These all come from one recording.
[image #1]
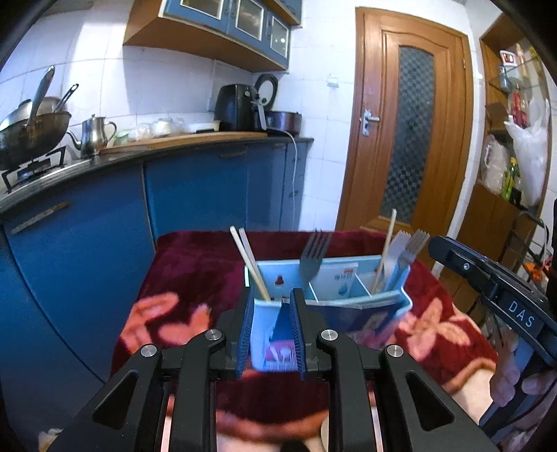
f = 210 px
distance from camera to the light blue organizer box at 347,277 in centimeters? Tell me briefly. Somewhere near 23.4 cm.
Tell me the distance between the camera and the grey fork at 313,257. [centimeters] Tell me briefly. Estimated at 21.6 cm.
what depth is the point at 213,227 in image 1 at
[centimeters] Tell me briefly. Around 76.1 cm.
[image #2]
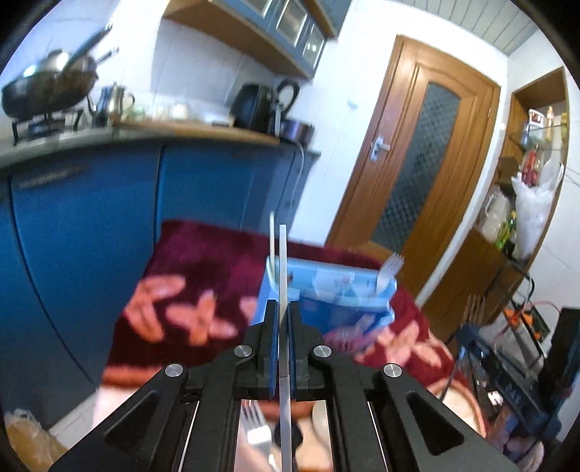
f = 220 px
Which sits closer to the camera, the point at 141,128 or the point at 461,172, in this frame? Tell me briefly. The point at 141,128 sits closer.
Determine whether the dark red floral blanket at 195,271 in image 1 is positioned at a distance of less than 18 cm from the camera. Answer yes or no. no
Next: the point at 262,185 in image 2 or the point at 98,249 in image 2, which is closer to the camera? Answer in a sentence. The point at 98,249 in image 2 is closer to the camera.
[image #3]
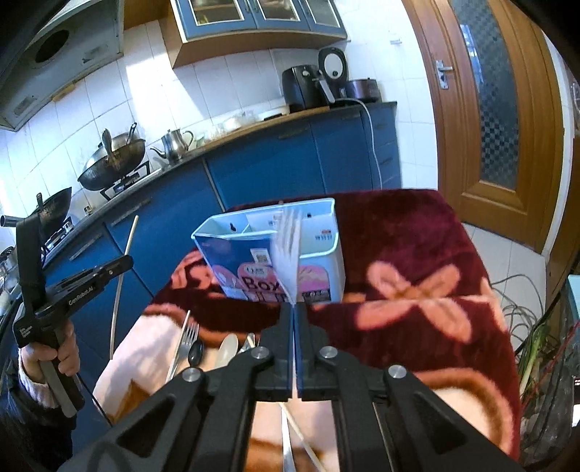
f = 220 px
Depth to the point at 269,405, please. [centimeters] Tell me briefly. Somewhere near 18.4 cm.
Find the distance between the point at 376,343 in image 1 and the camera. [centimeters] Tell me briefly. Approximately 21.0 cm.
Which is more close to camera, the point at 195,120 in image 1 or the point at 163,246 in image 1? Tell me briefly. Pretty sure it's the point at 163,246 in image 1.
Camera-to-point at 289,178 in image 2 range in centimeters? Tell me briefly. It's 125.7 cm away.
